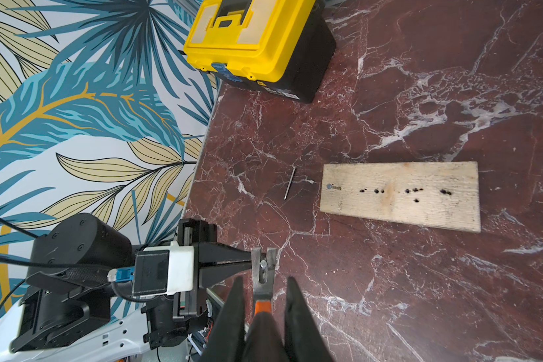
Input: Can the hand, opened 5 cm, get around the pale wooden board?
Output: no
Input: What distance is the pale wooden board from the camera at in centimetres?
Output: 28.2 cm
